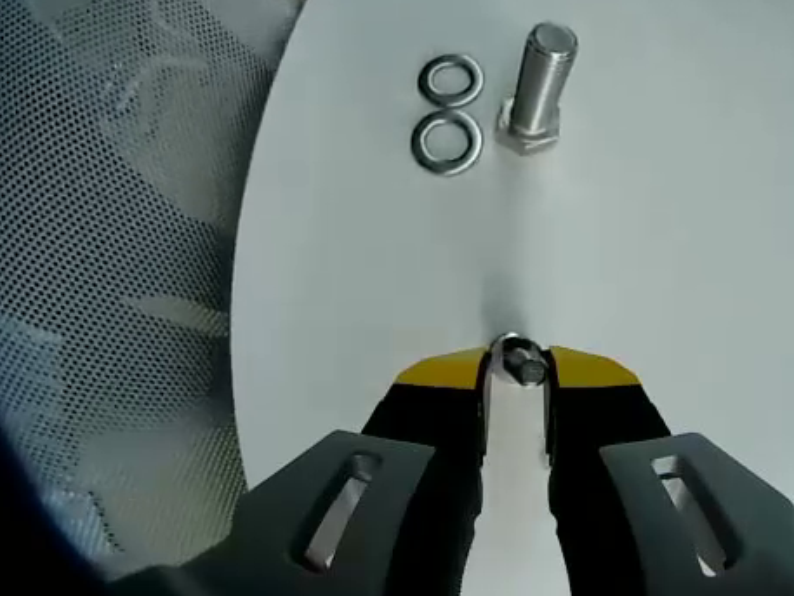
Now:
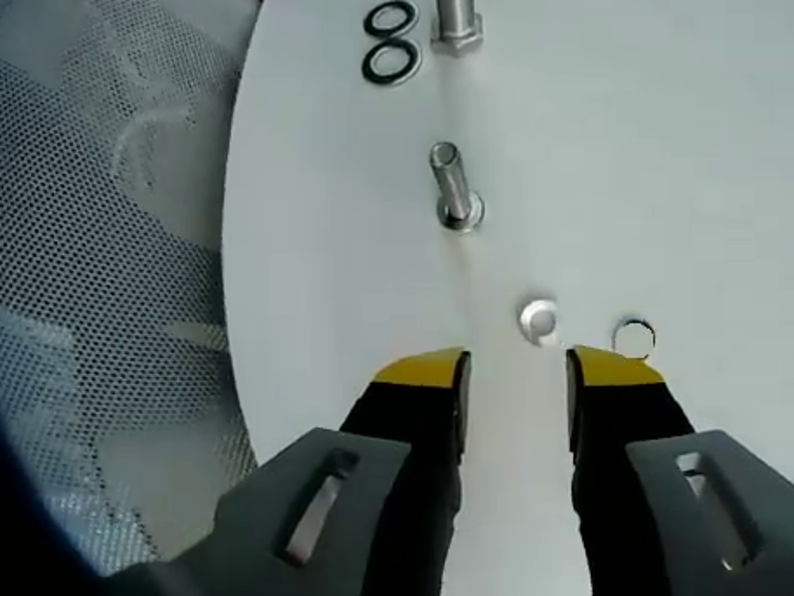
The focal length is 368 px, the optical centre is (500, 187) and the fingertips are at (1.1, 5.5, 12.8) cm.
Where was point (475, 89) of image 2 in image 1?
[539, 199]
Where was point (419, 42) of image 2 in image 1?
[481, 123]
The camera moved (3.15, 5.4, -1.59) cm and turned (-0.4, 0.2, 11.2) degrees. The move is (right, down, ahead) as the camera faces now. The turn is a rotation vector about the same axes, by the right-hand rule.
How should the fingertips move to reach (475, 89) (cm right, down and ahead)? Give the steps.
Match in image 1: (539, 199)
Lens distortion: small
Without the rotation = (539, 199) rotated by (0.4, -0.2, -11.2) degrees = (539, 189)
Shift in y = 189 − 89 = 100 px
Pixels from centre = 189 − 187 = 2 px
Depth = (focal length × move down − pixels from centre × move ahead) ÷ shift = (368 × 5.4 − 2 × (-1.59)) ÷ 100 = (1987.2 − (-3.18)) ÷ 100 = 1990.38 ÷ 100 = 19.9 cm
Right of the camera = (x − centre x) × depth ÷ focal length = (475 − 500) × 19.9 ÷ 368 = -1.4 cm
Down from the camera = (y − centre y) × depth ÷ focal length = (89 − 187) × 19.9 ÷ 368 = -5.3 cm
Offset = (right, down, depth) − fingertips = (-1.4, -5.3, 19.9) − (1.1, 5.5, 12.8) = (-2.5, -10.8, 7.1) cm
Would the fingertips close on that exact spot? no
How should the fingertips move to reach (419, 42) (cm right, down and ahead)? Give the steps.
Match in image 1: (481, 123)
Lens distortion: too large to triangulate
Depth by eye ≈ 20.4 cm
Right of the camera ≈ -4.8 cm
Down from the camera ≈ -8.7 cm
Offset = (right, down, depth) − fingertips = (-4.8, -8.7, 20.4) − (1.1, 5.5, 12.8) = (-5.9, -14.2, 7.6) cm
Would the fingertips close on that exact spot? no
